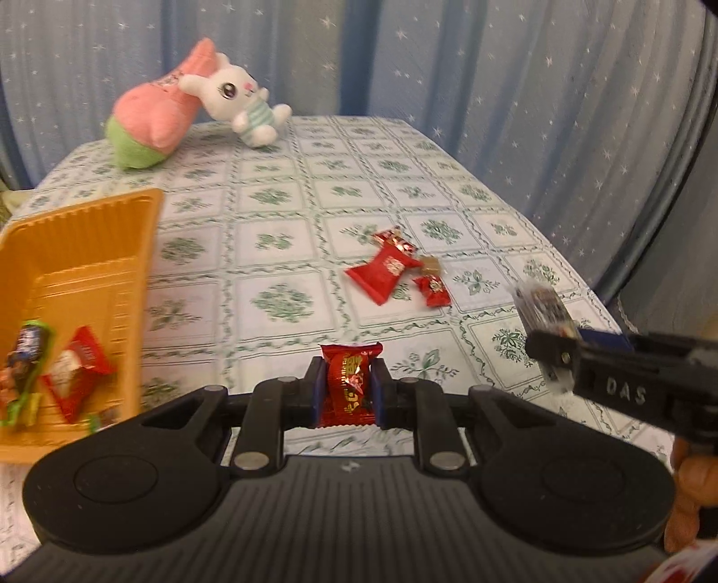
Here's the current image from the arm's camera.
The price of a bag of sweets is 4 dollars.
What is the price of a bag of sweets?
A bag of sweets costs 4 dollars.
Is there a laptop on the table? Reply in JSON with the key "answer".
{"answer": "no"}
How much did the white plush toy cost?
The photo doesn't show what the white plush toy cost, so I can't tell.
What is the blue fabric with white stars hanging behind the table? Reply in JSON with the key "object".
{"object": "curtain"}
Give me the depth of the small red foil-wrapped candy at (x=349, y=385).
~13 cm
